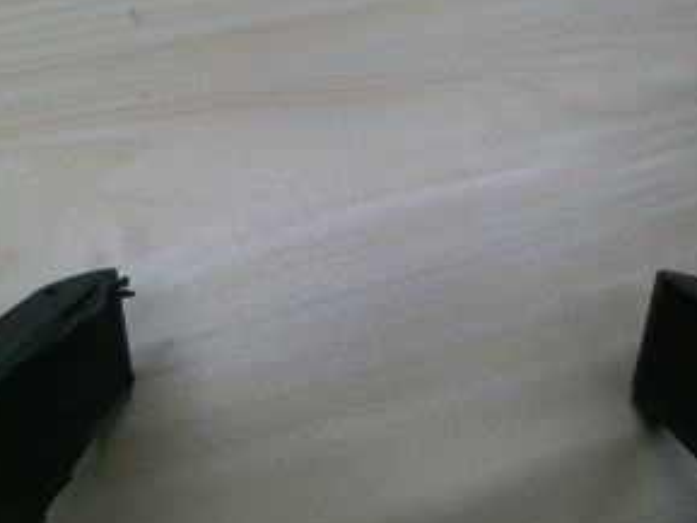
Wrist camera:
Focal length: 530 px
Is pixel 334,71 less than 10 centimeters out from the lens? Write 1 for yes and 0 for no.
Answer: 0
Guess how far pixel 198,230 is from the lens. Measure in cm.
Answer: Around 11.2 centimeters.
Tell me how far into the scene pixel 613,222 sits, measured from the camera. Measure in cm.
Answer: Around 11.5 centimeters.
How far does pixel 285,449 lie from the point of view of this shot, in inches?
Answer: Around 3.7 inches.
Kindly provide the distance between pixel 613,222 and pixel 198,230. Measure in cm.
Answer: Around 9.0 centimeters.
